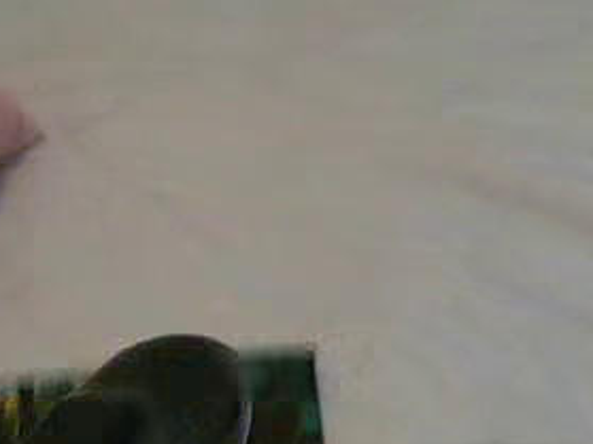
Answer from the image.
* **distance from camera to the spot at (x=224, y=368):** 9.9 cm.
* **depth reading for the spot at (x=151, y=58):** 56.7 cm.
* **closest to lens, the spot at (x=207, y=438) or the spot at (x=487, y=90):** The spot at (x=207, y=438).
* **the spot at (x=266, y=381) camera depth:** 31.6 cm.
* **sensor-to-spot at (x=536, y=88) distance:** 47.5 cm.
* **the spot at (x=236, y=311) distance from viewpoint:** 36.4 cm.
